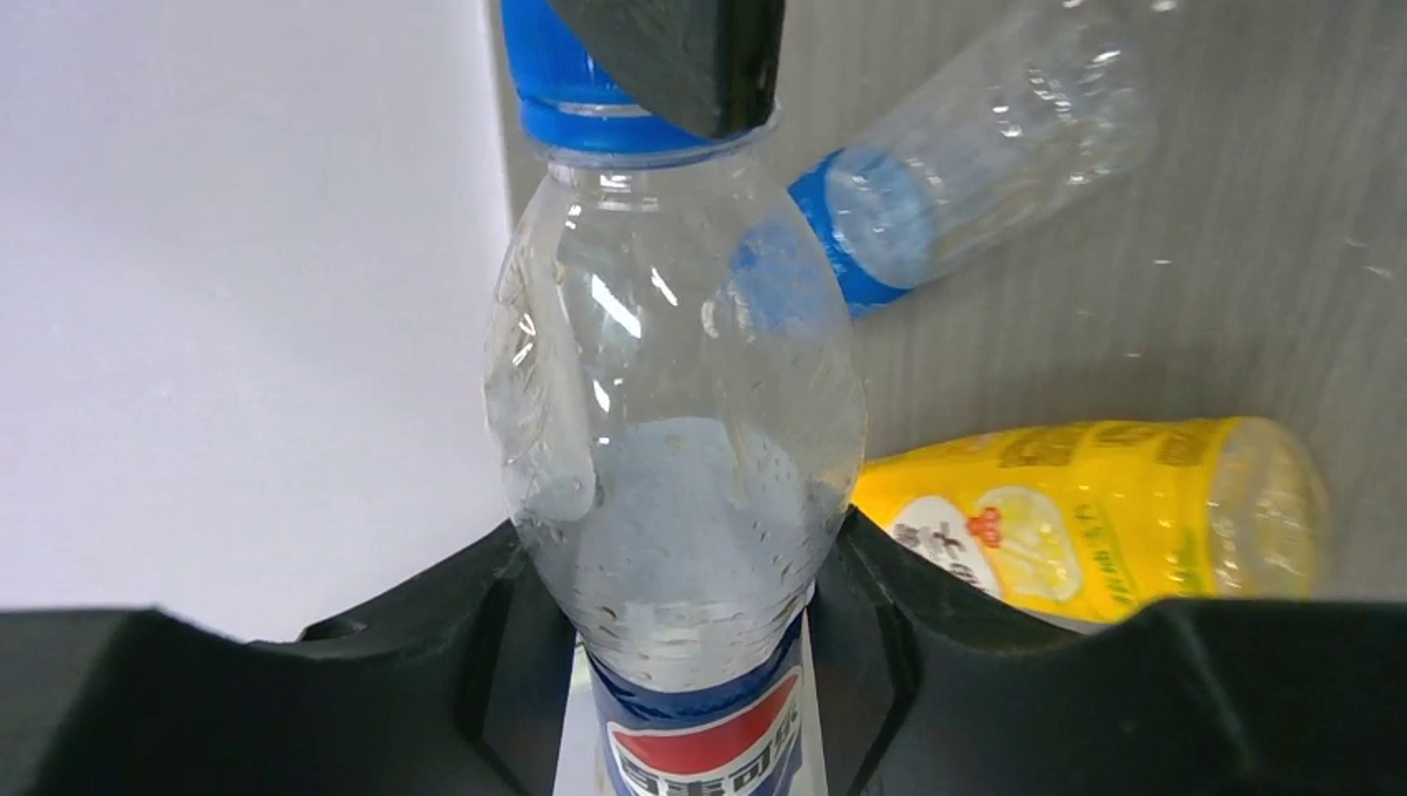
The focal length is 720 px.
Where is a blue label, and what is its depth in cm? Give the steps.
Pixel: (705, 742)
Edges: (598, 705), (800, 705)
Size in pixels = 800 - 598 = 202 px
Real size ~ 3.7 cm
Depth = focal length * real size / size in pixels = 720 * 3.7 / 202 = 13.2 cm
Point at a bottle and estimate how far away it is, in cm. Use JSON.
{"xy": [676, 397], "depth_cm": 8.7}
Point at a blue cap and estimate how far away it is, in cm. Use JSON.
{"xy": [578, 115], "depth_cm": 7.5}
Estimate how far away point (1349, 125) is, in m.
0.198
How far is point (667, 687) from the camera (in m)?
0.111
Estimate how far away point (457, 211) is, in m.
0.637
